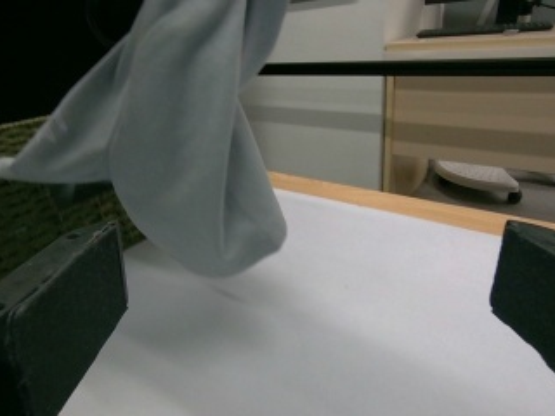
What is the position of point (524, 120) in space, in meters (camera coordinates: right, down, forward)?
(0.780, -0.277, 1.189)

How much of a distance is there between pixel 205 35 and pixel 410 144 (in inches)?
53.20

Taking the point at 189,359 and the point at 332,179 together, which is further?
the point at 332,179

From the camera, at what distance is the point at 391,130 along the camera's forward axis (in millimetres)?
1449

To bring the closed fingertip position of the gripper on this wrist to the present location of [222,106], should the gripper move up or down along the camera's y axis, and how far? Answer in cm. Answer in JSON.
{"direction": "up", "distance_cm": 6.4}

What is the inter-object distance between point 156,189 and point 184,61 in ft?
0.256

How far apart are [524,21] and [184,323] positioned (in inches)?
69.22

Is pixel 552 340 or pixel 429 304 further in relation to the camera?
pixel 429 304

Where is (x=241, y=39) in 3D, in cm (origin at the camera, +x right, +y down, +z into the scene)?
(-2.1, -10.0, 22.3)

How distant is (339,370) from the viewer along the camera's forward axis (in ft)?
0.829

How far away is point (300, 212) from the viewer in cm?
46.9

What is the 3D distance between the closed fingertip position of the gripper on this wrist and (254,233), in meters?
0.134

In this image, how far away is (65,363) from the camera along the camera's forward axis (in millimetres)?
68

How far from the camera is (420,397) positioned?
229mm

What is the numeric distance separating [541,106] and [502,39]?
0.239 meters

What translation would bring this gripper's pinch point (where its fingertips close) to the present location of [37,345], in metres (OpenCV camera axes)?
(-0.047, 0.016, -0.051)

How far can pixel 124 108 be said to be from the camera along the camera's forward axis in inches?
8.65

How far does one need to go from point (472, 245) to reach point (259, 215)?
24.6 cm

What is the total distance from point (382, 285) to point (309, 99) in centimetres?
133.5

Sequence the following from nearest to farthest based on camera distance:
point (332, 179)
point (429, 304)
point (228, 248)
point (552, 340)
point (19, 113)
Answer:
1. point (552, 340)
2. point (228, 248)
3. point (429, 304)
4. point (19, 113)
5. point (332, 179)

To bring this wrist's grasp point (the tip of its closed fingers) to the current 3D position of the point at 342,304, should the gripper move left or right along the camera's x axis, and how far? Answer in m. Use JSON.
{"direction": "right", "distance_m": 0.046}

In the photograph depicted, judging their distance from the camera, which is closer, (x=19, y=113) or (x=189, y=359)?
(x=189, y=359)

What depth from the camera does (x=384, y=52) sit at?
4.329ft

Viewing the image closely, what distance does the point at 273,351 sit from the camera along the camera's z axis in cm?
27.3

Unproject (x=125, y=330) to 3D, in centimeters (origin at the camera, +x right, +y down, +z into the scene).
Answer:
(-12.3, 9.9, 30.2)

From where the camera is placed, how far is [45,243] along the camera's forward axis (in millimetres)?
351

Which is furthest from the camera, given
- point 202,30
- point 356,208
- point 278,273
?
point 356,208
